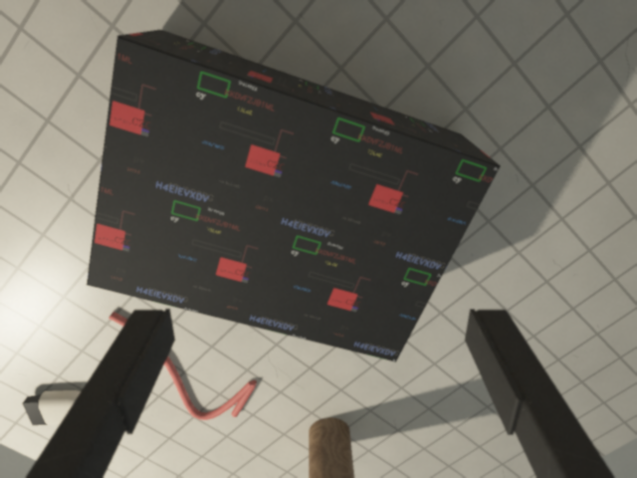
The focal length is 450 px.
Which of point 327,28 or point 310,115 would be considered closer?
point 310,115

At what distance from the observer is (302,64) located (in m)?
0.231

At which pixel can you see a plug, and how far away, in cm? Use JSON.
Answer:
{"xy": [49, 406], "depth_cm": 31.6}

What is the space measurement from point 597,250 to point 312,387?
8.36 inches

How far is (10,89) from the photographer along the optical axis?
0.233m

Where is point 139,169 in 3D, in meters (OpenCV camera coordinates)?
(-0.076, -0.030, 0.193)

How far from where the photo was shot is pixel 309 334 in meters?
0.236

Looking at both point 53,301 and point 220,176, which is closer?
point 220,176

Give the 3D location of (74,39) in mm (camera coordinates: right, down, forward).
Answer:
(-120, -98, 223)

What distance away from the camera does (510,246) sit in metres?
0.281

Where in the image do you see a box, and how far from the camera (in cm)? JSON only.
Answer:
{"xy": [275, 197], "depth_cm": 20.1}

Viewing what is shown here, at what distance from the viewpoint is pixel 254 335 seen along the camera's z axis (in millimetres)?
308

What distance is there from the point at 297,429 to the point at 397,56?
0.904 feet

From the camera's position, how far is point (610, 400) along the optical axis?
0.344 meters

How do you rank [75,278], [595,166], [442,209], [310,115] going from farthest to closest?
1. [75,278]
2. [595,166]
3. [442,209]
4. [310,115]

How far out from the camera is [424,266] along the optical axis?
219 millimetres

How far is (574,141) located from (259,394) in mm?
265

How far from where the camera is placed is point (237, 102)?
182mm

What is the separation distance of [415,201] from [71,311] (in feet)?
0.769
